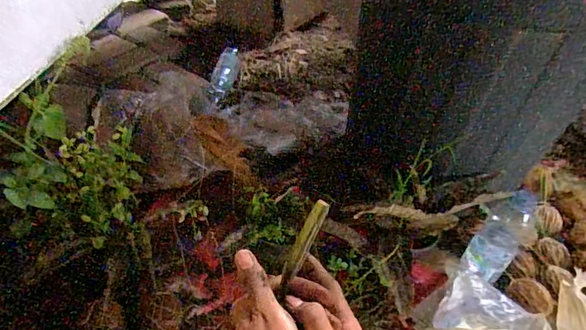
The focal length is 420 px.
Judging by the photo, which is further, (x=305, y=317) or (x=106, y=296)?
(x=106, y=296)

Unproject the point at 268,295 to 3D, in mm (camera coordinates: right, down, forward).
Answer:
(-19, 98, 318)

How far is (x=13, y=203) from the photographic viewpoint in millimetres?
578

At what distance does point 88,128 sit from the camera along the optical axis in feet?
2.190

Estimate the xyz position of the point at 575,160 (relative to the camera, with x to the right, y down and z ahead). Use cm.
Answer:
(69.5, -1.2, 113.2)

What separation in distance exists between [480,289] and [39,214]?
0.727 m

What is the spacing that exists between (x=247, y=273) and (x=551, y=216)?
806 millimetres

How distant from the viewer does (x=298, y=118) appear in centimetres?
111.8

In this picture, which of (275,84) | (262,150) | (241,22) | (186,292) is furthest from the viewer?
(241,22)

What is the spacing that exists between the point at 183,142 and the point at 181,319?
31.7cm

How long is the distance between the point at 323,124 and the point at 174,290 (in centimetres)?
58.7

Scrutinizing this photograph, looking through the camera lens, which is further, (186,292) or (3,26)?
(186,292)

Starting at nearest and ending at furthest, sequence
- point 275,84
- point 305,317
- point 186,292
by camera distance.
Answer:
point 305,317 < point 186,292 < point 275,84

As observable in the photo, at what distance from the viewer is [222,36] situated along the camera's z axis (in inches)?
56.84

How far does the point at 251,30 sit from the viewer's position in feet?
4.859

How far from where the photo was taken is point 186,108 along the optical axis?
0.819 m

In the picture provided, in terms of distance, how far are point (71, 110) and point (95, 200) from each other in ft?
0.469

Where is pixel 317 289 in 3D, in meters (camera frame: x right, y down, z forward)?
(0.018, 0.098, 0.337)

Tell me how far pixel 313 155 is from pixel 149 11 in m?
0.898

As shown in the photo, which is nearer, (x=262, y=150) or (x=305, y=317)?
(x=305, y=317)

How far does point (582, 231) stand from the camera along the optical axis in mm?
876

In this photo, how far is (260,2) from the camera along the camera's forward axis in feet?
4.754

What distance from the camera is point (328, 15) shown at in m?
1.471
